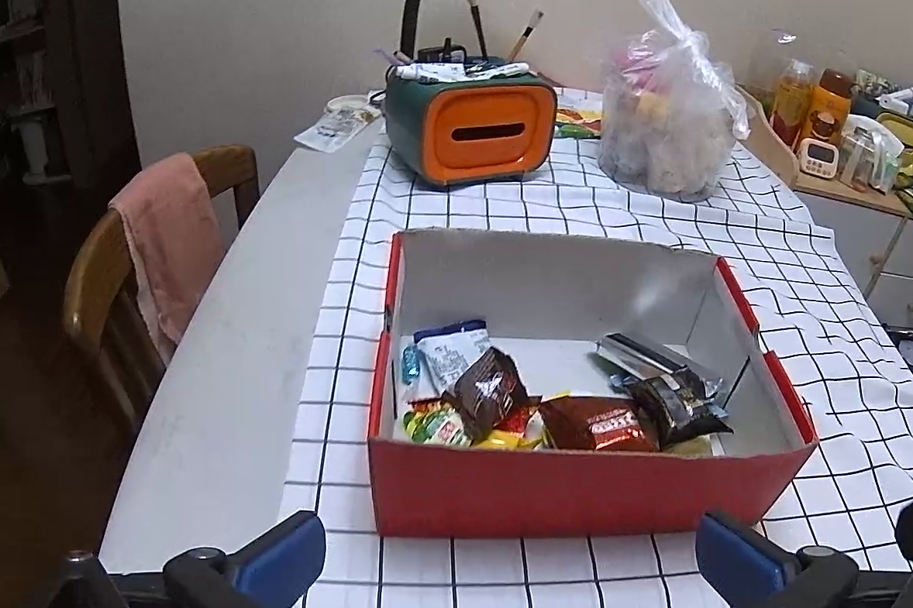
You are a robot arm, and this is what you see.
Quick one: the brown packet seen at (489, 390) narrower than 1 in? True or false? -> False
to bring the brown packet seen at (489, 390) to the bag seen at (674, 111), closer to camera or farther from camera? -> farther
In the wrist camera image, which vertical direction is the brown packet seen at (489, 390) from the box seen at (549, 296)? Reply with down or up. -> down
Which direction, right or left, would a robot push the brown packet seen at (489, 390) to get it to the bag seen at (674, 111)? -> right
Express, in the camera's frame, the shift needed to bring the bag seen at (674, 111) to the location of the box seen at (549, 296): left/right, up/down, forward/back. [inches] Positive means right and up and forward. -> -7.1, -11.0, -7.3
